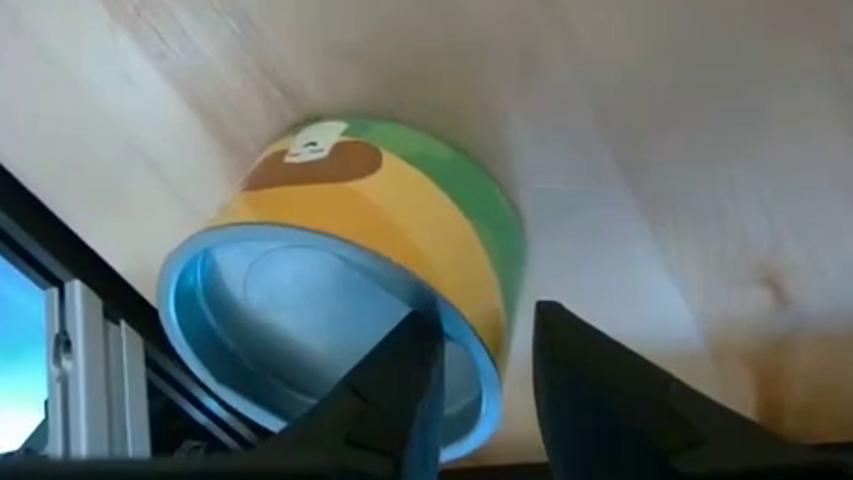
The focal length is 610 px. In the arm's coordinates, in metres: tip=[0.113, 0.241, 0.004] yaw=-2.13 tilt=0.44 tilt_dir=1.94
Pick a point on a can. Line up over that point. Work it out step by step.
Can: at (368, 254)
Where the gripper would land: (499, 324)
Offset right in the picture ~ -0.020 m
Offset up in the picture ~ 0.021 m
Picture right, in the arm's axes = (cos(yaw), sin(yaw)) = (cos(-2.13), sin(-2.13)) = (-0.531, -0.848)
Picture up, in the arm's axes = (-sin(yaw), cos(yaw)) = (0.848, -0.531)
Move = offset right * picture right + offset up * picture up = -0.020 * (-0.531, -0.848) + 0.021 * (0.848, -0.531) = (0.028, 0.006) m
Target = tip + move = (0.113, 0.241) + (0.028, 0.006) = (0.141, 0.247) m
Distance to move = sqrt(0.028**2 + 0.006**2) = 0.029 m
Lined up before the move (within 0.02 m)? 0.029 >= 0.02, so no
